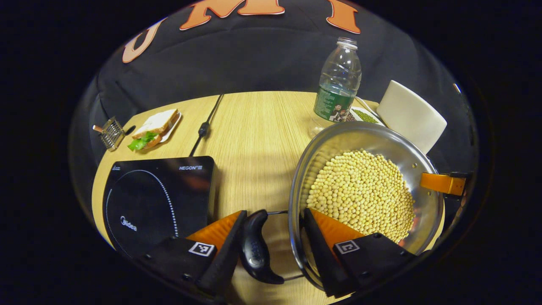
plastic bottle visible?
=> Yes
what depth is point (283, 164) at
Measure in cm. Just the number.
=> 21.4
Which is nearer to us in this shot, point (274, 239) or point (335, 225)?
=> point (335, 225)
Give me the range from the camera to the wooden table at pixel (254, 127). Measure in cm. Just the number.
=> 27.3
